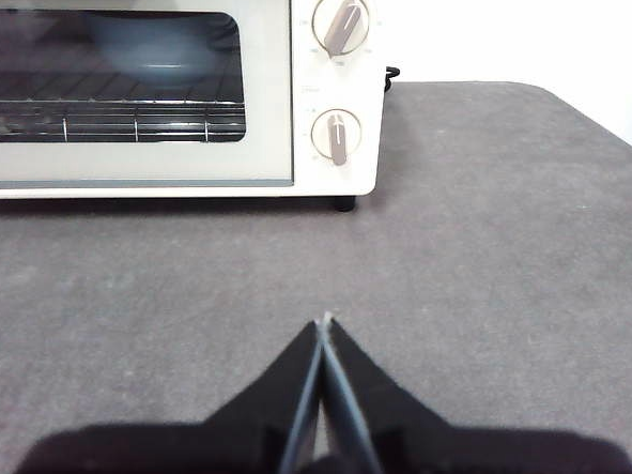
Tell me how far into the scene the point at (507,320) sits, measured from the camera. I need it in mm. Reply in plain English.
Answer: It's roughly 305mm from the lens.
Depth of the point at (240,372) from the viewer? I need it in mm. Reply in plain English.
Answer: Close to 265mm.
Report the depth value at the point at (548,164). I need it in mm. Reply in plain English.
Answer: 503mm.
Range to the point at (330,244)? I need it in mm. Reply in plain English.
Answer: Roughly 368mm.
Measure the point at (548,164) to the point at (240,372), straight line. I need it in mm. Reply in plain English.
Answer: Around 401mm, point to point.
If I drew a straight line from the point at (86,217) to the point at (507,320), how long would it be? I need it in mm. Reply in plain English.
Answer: I'd say 321mm.
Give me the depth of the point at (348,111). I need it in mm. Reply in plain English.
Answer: The depth is 338mm.
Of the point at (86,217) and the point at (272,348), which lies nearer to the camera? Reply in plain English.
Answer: The closer one is the point at (272,348).
